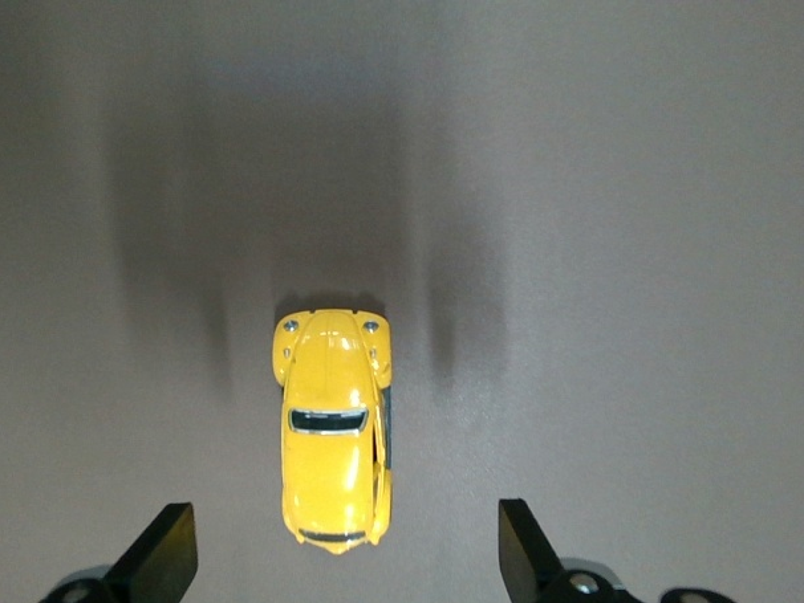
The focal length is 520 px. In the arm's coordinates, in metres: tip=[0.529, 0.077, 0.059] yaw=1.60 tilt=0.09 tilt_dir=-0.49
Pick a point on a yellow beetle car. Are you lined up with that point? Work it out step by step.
Yellow beetle car: at (333, 426)
Going straight down, the gripper lands at: (353, 479)
Offset right in the picture ≈ -0.006 m
Offset up in the picture ≈ 0.019 m
Picture right, in the arm's axes = (cos(yaw), sin(yaw)) = (cos(1.60), sin(1.60)) = (-0.029, 1.000)
Picture up, in the arm's axes = (-sin(yaw), cos(yaw)) = (-1.000, -0.029)
Move = offset right × picture right + offset up × picture up = -0.006 × (-0.029, 1.000) + 0.019 × (-1.000, -0.029) = (-0.019, -0.007) m
Goal = tip + move = (0.529, 0.077) + (-0.019, -0.007) = (0.510, 0.070) m
Distance to move = √((-0.019)² + (-0.007)²) = 0.02025 m
Lined up (within 0.02 m)? 0.02025 ≥ 0.02, so no
